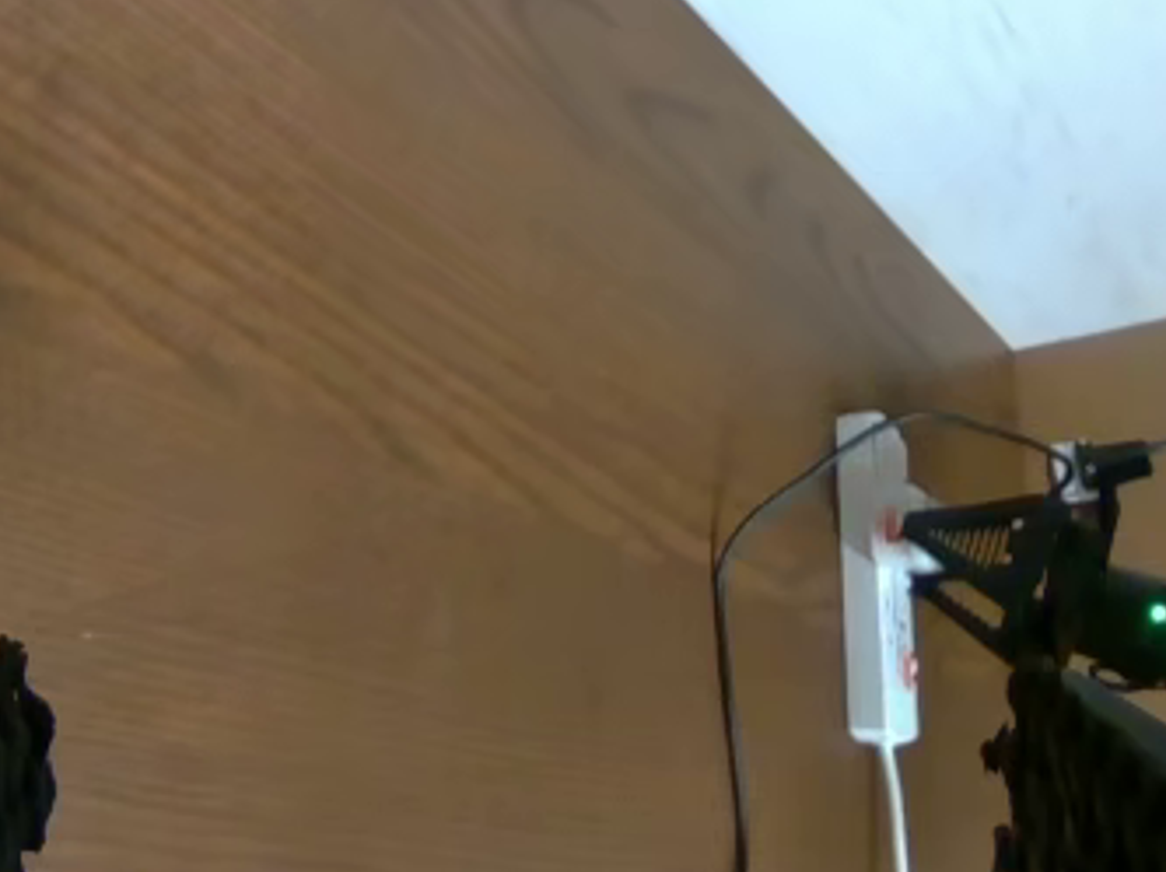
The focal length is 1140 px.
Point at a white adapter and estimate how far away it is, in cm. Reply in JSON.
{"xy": [877, 495], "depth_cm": 73.3}
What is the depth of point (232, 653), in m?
0.355
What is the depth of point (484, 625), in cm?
45.1
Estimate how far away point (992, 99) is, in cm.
79.9
